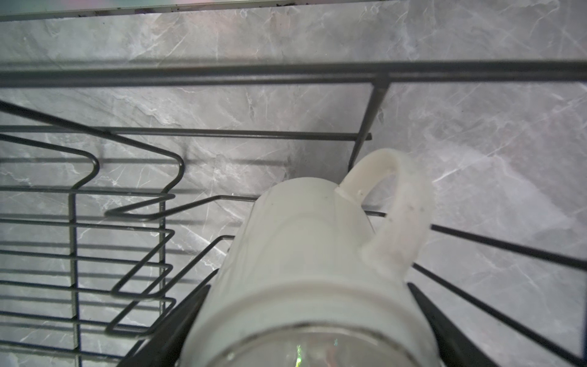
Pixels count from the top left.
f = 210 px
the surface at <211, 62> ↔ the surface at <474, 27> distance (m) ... 0.212
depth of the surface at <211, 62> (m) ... 0.175
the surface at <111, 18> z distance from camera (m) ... 0.180
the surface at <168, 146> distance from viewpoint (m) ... 0.179
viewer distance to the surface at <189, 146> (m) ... 0.178
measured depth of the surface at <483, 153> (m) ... 0.162
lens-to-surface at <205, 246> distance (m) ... 0.180
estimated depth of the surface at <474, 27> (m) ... 0.159
